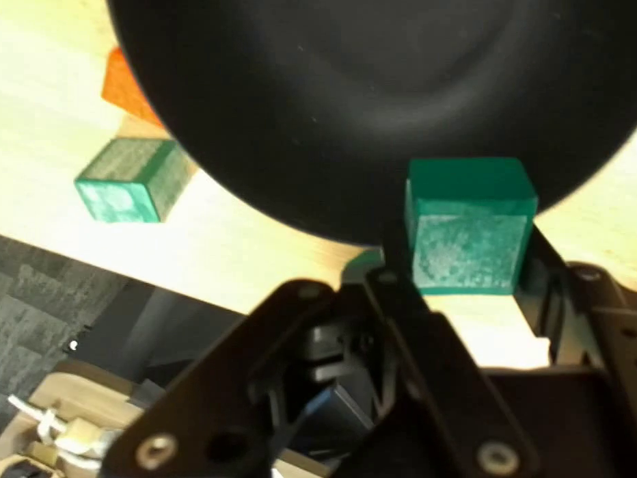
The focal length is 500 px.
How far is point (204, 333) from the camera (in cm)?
138.9
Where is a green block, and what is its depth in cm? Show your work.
Pixel: (469, 226)
Endpoints: (471, 158), (471, 294)
Span in the image = 294 − 158 = 136 px
Actual span ≈ 3.9 cm
Depth = focal length × actual span ÷ span in the image = 500 × 3.9 ÷ 136 = 14.3 cm
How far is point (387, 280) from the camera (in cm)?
12.5
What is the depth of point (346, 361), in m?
0.12
